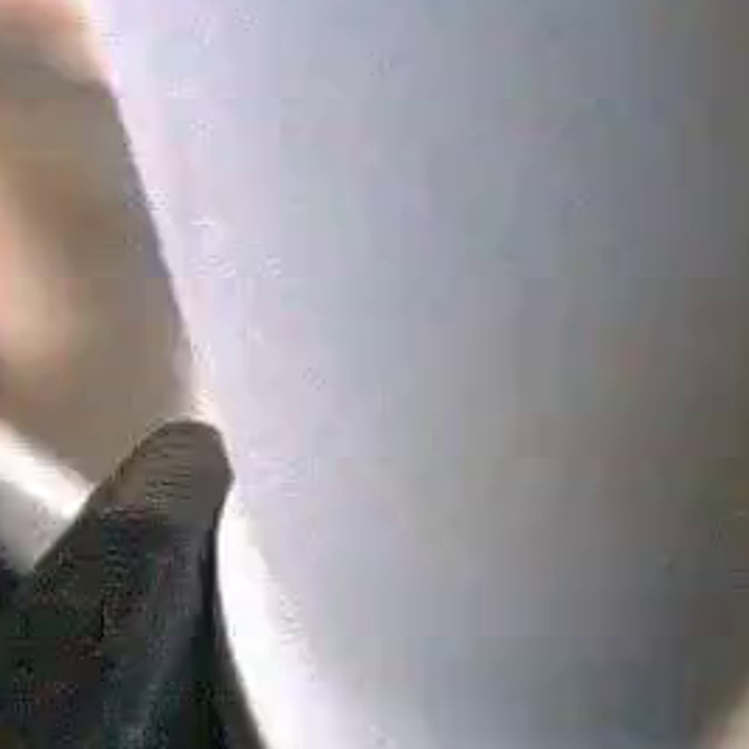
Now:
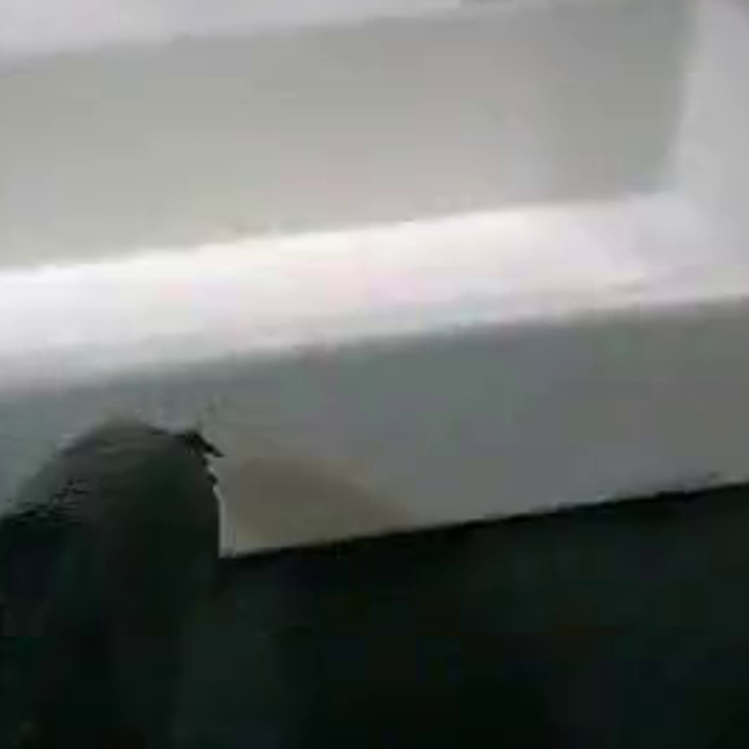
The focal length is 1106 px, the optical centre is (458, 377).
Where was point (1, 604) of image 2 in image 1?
on the gripper
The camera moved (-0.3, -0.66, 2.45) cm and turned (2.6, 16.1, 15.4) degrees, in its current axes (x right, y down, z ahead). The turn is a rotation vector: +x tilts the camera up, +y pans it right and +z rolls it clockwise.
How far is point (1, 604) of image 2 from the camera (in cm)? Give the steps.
Same point in image 1: it moves with the camera, so can't triangulate
Estimated depth ≈ 6.8 cm
